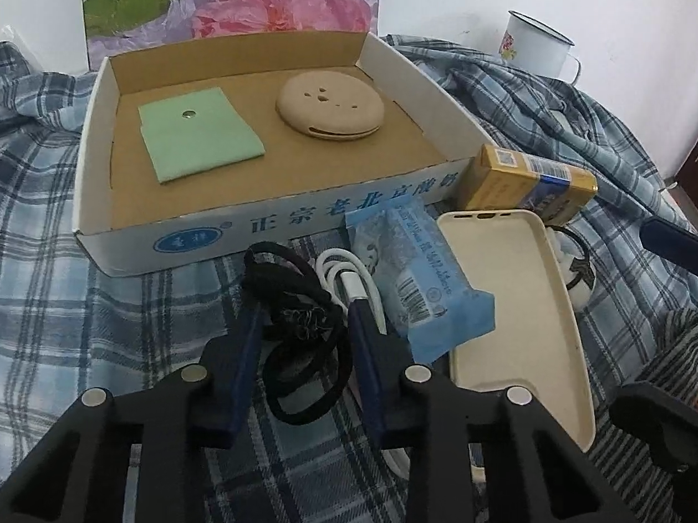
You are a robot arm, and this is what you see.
- When the blue tissue pack is pulled away from the white enamel mug, which side of the blue tissue pack goes first, right or left?
A. right
B. left
- B
- Swinging the camera to the right, is the beige phone case at (x=516, y=324) lost from view later or earlier than the middle of the current shot?
A. earlier
B. later
- B
- A person faces the camera. To push the blue tissue pack toward the green cloth square, which way should they slide it, their right or left?
A. left
B. right
- B
- Which side of the round beige puff would I tap, right or left as seen in the image, to move it farther from the white enamel mug?
A. left
B. right
- B
- By the rule that equal-sized things look smaller with distance, which of two equal-sized objects at these positions would seem largest, the round beige puff or the blue tissue pack?
A. the blue tissue pack
B. the round beige puff
- A
- Measuring x from the photo's centre, increasing to the left, is the green cloth square's horizontal error negative or positive?
A. negative
B. positive
- B
